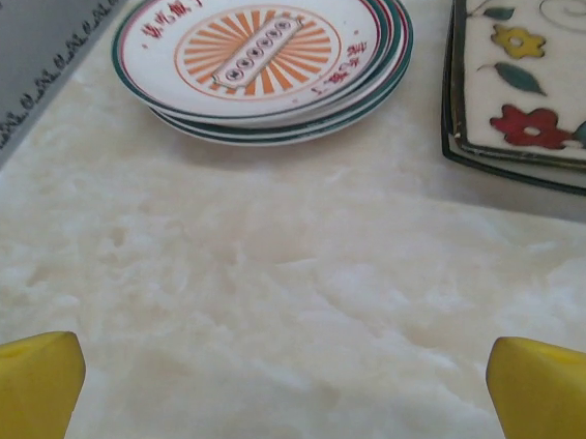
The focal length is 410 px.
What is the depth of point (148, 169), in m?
0.269
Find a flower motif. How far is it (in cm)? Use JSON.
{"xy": [533, 128], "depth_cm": 20.6}
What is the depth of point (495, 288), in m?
0.204
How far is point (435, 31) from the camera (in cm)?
32.4
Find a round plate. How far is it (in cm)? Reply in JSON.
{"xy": [248, 51], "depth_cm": 27.8}
